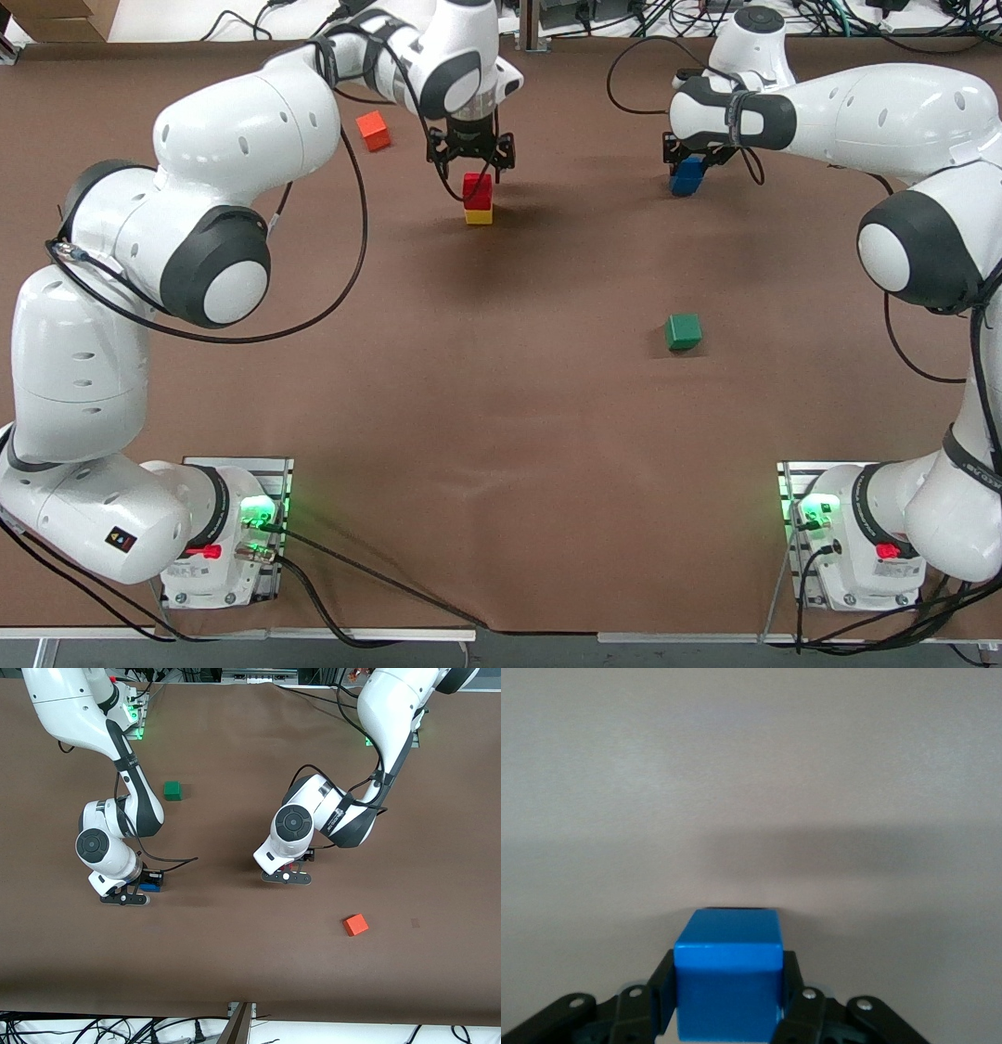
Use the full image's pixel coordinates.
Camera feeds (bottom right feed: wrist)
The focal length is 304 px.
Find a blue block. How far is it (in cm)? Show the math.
Location: (728, 970)
Edge pixels: (676, 975), (782, 975)
Apparent span = 782 − 676 = 106 px
True span ≈ 4.8 cm
Distance from the camera = focal length × true span / apparent span = 304 × 4.8 / 106 = 13.8 cm
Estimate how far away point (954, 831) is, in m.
0.174
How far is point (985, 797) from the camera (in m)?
0.170
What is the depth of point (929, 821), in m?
0.173
